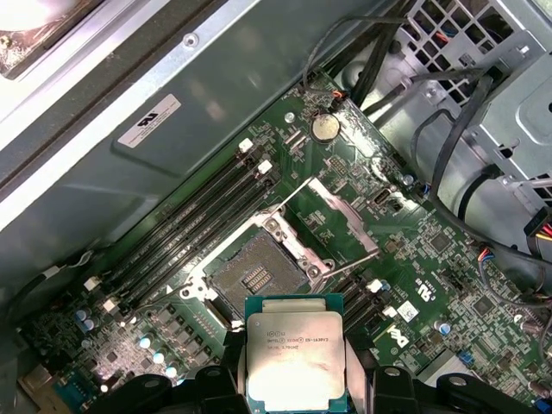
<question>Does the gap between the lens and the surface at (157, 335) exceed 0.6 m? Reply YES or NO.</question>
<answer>NO</answer>
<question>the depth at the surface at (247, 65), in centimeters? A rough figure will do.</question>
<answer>roughly 17 cm</answer>
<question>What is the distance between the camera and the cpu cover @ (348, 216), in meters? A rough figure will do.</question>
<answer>roughly 0.26 m</answer>
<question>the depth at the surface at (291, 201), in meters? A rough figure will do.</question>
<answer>roughly 0.26 m</answer>
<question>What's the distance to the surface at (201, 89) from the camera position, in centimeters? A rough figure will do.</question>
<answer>roughly 15 cm</answer>
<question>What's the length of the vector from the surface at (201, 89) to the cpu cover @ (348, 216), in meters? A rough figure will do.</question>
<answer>roughly 0.15 m</answer>
